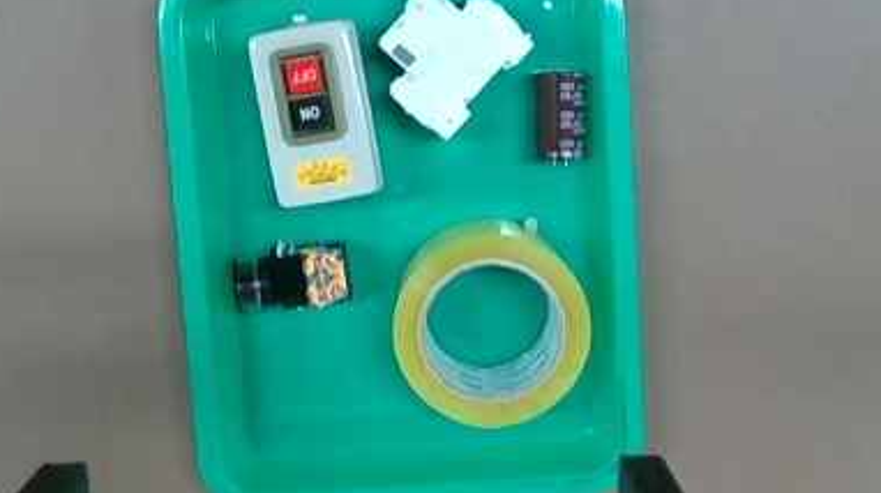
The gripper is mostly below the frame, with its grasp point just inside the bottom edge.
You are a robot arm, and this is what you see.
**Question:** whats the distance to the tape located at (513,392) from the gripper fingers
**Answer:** Estimated at 35.8 cm.

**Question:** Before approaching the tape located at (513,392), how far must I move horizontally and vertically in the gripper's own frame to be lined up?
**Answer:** Go 6.5 cm right and 11.2 cm down.

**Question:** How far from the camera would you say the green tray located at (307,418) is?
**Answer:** 55.2 cm.

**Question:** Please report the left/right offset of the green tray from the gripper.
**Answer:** Around 5.7 cm left.

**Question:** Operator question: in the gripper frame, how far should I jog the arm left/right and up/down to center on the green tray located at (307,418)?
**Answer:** Go 5.7 cm left and 14.4 cm down.

